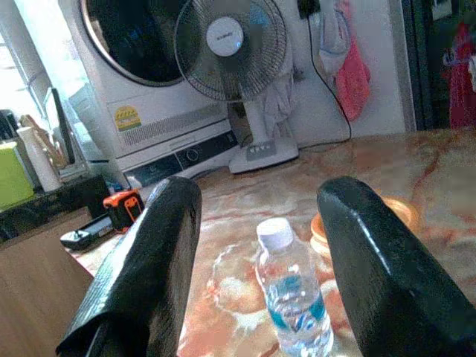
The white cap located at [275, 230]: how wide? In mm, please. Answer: 31 millimetres
